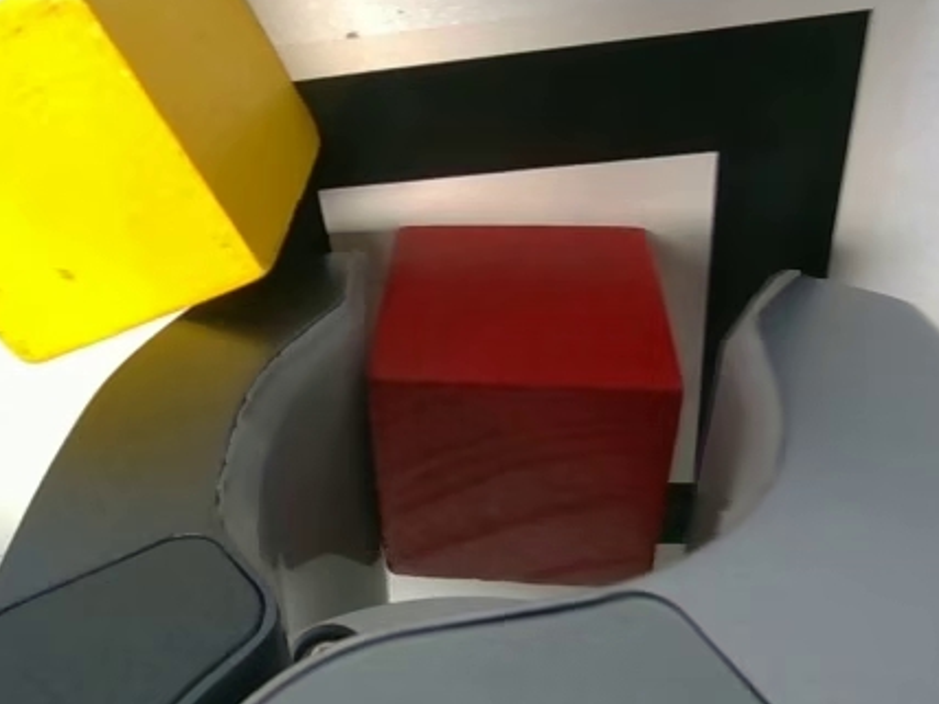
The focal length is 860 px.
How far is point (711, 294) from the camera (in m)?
0.14
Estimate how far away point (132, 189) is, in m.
0.10
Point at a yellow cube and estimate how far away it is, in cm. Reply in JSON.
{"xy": [71, 132], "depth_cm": 9.6}
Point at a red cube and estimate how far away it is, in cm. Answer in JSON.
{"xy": [523, 398], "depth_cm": 10.9}
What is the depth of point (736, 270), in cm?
13.8
